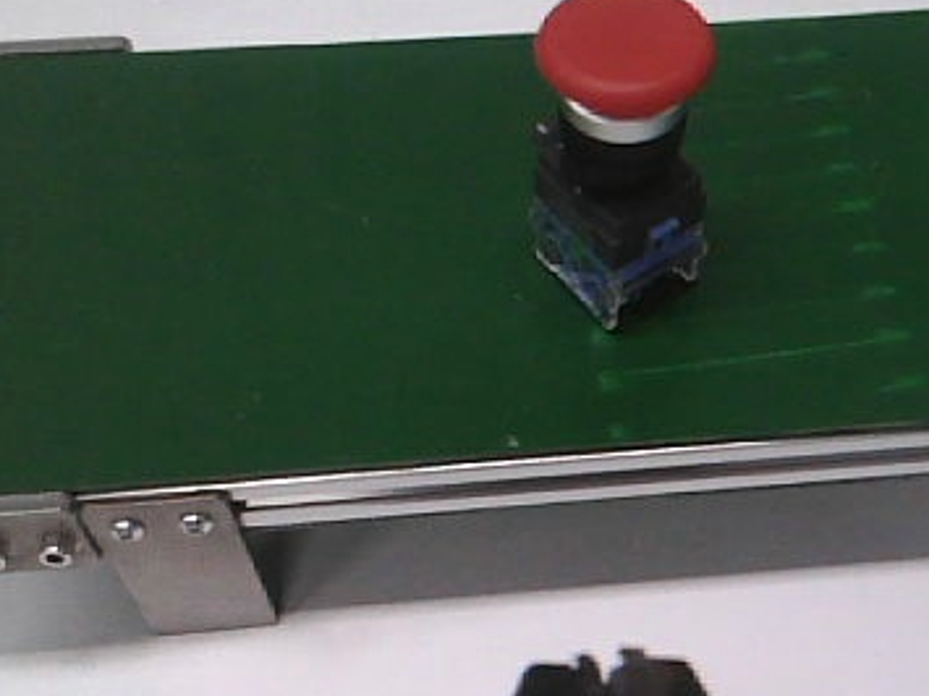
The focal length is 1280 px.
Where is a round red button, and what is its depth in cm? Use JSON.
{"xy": [629, 51], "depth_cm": 27.3}
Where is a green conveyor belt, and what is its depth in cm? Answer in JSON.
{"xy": [150, 268], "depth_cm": 33.3}
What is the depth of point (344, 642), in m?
0.352
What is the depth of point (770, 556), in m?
0.370
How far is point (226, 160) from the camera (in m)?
0.354
